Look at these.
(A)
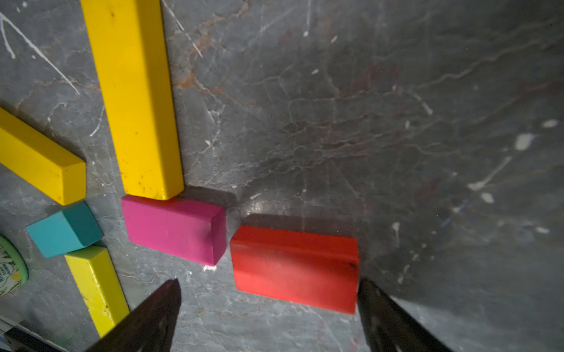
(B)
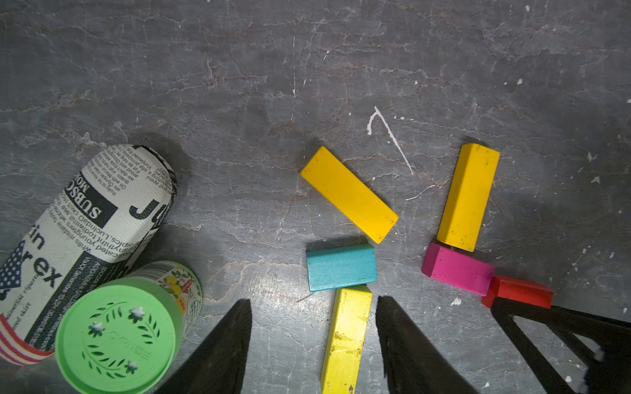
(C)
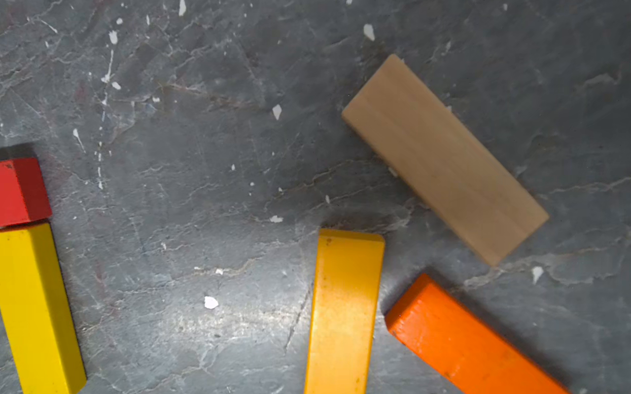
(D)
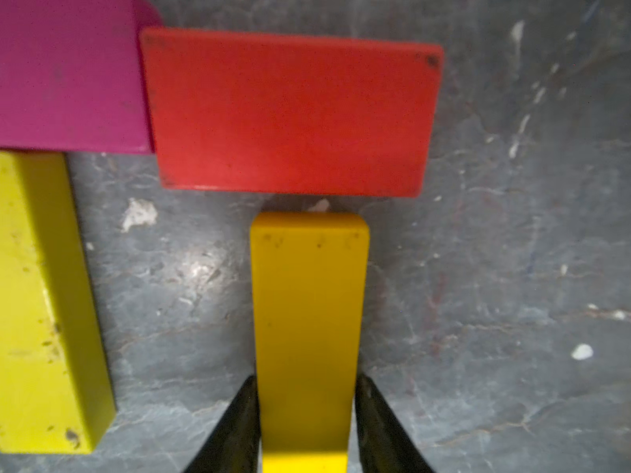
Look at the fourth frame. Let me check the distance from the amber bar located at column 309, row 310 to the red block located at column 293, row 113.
It comes to 4.6 centimeters.
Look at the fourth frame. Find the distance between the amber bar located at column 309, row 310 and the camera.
7.3 centimeters, roughly.
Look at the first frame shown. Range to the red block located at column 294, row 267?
It's 9.1 centimeters away.
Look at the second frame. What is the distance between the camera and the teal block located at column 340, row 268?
Around 19.4 centimeters.
